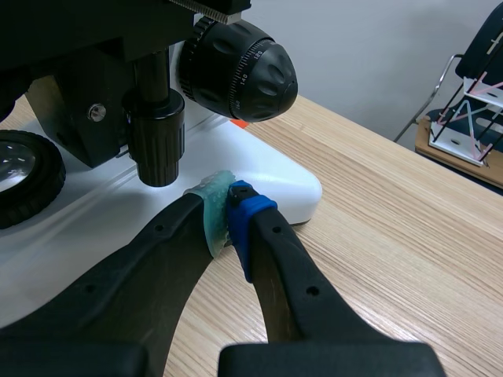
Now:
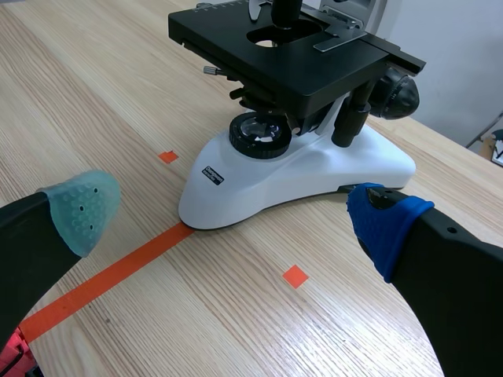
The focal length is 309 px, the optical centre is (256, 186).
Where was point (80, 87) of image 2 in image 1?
out of view
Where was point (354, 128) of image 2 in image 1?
[164, 150]
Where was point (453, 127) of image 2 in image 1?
[388, 111]
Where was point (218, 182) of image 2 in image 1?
out of view
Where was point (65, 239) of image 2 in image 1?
on the gripper
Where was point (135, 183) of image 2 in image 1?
out of view
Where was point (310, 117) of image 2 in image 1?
[96, 133]
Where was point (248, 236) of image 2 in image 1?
out of view
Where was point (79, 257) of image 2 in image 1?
on the gripper
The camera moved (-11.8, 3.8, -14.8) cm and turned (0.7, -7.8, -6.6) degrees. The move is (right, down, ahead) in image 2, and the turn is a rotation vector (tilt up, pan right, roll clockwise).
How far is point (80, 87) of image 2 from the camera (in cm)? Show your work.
In image 1: out of view, so can't triangulate
Estimated depth ≈ 45.5 cm
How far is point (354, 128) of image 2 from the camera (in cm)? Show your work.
In image 1: (164, 150)
Lens distortion: small
Without the rotation = (164, 150) rotated by (-0.7, 7.8, 6.6) degrees = (213, 147)
Shift in x = 213 - 354 = -141 px
Pixels from centre = 213 - 256 = -43 px
Depth = (focal length · move right - pixels from centre · move ahead) / shift = (309 · (-11.8) - (-43) · (-14.8)) / (-141) = (-3646.2 - 636.4) / (-141) = -4282.6 / (-141) = 30.4 cm
